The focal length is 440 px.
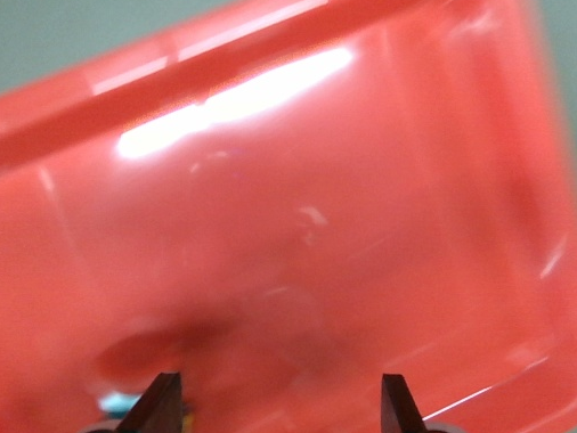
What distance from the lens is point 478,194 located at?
23.3cm

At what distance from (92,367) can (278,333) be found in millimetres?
95

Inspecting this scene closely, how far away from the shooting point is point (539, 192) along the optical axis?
0.213 metres

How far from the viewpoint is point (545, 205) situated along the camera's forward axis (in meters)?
0.214

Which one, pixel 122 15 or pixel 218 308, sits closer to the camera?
pixel 122 15

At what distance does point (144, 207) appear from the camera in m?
0.216

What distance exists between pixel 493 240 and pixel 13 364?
0.841ft

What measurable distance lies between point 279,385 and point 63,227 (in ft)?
0.447

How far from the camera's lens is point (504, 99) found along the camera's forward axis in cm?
21.1

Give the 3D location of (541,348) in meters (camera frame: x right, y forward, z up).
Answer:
(0.149, 0.250, -0.078)

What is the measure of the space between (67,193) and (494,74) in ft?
0.693

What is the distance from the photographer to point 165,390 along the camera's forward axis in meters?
0.141

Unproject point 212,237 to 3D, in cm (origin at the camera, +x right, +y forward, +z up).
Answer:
(-3.7, 22.2, -1.1)

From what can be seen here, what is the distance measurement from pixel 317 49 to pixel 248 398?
0.602 ft

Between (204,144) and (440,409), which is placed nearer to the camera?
(204,144)

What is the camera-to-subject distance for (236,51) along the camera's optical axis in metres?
0.196

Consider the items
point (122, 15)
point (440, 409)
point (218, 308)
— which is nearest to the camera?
point (122, 15)

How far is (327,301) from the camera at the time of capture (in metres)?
0.233

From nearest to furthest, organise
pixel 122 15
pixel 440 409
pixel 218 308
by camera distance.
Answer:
pixel 122 15 < pixel 218 308 < pixel 440 409

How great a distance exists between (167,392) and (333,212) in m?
0.120

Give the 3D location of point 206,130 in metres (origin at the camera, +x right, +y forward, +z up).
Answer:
(-0.039, 0.213, 0.041)

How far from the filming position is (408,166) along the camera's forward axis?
0.226m
